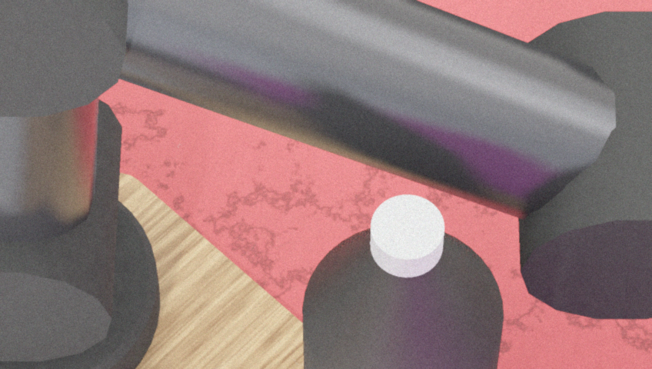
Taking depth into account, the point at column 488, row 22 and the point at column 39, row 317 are 0.4 m apart.
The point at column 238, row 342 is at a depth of 1.3 m.
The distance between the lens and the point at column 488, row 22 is 1.4 m.
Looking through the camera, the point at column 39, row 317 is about 1.2 m away.
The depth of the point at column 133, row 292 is 1.3 m.
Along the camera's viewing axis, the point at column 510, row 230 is 1.3 m out.
